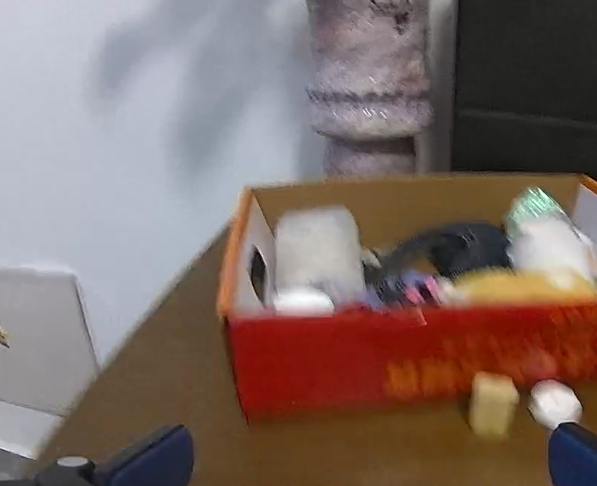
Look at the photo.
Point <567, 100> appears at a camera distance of 18.8 inches.
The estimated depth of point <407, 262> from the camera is 17.7 inches.
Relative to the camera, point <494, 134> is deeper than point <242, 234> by 4.4 inches.
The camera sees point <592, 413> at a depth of 11.4 inches.
